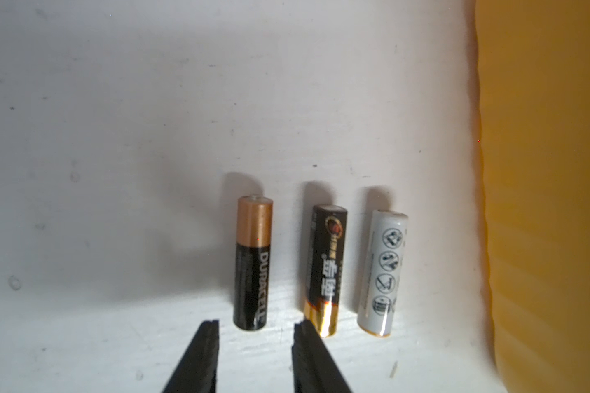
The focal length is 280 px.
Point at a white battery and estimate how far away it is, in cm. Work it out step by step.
Location: (389, 223)
Endpoints: (373, 334), (391, 211)
Apparent span = sqrt((391 - 373)^2 + (334 - 211)^2) = 124 px
True span ≈ 4.9 cm
Distance = focal length * true span / apparent span = 280 * 4.9 / 124 = 11.1 cm
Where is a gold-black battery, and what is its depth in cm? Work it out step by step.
Location: (255, 207)
Endpoints: (250, 330), (255, 195)
Apparent span = sqrt((255 - 250)^2 + (330 - 195)^2) = 135 px
True span ≈ 4.9 cm
Distance = focal length * true span / apparent span = 280 * 4.9 / 135 = 10.2 cm
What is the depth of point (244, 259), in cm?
10.7
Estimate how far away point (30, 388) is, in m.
0.111
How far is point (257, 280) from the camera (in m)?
0.107
